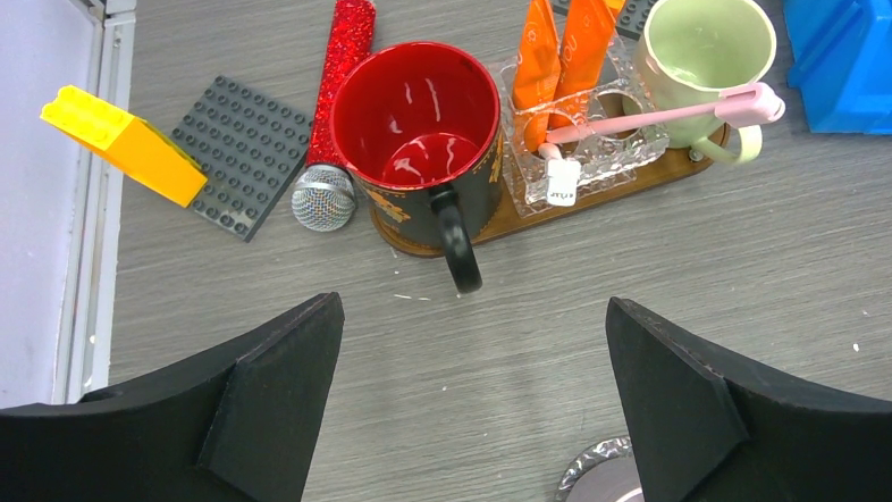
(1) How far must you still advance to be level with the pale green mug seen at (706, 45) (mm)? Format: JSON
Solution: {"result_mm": 279}
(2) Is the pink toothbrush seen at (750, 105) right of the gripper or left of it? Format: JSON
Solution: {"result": "right"}
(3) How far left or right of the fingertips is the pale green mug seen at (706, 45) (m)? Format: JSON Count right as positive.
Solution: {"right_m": 0.179}
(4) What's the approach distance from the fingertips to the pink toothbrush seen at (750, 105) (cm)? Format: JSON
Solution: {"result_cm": 13.1}
